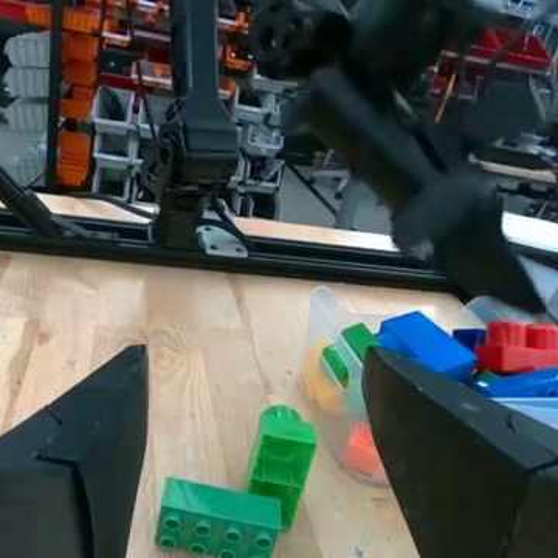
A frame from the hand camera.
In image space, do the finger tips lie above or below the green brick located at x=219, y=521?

Above

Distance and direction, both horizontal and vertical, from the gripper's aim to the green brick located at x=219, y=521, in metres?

Left 0.01 m, then down 0.15 m

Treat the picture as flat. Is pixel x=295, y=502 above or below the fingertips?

Below

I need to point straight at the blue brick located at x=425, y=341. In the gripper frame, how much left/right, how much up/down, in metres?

Right 0.13 m, then down 0.10 m

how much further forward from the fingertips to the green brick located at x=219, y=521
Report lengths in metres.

Approx. 0.10 m

